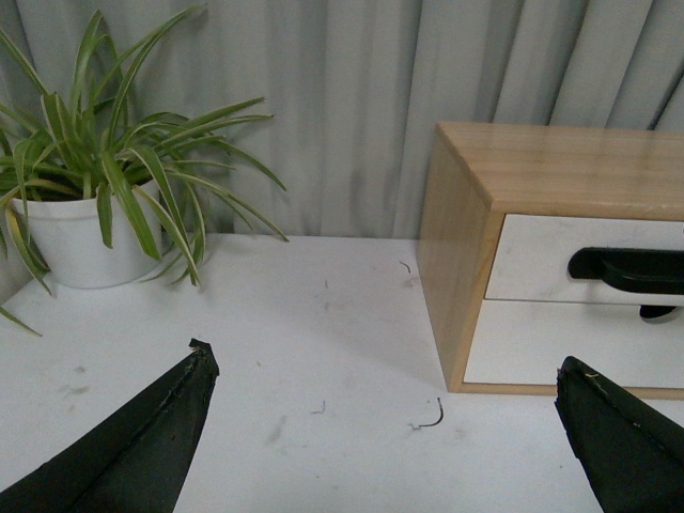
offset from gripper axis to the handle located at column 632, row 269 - Right: 21.4 cm and down: 9.7 cm
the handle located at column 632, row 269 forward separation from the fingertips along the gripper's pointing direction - 19.9 cm
